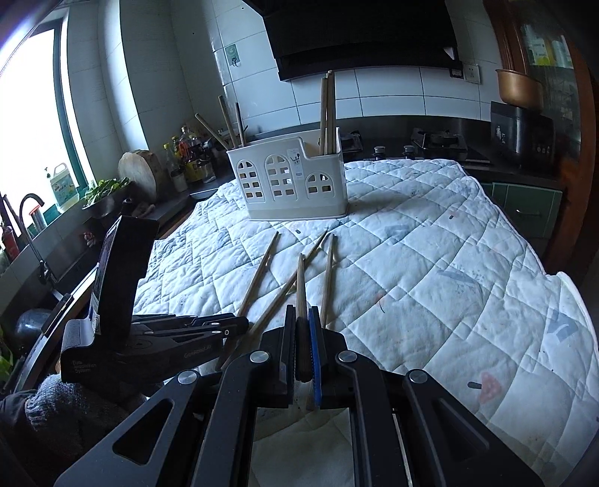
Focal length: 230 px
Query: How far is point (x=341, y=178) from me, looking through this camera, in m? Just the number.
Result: 0.342
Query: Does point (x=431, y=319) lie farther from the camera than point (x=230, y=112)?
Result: no
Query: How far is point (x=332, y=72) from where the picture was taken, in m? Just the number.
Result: 0.204
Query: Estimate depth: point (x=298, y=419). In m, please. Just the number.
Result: 0.142
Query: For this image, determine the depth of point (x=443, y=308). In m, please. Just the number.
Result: 0.190
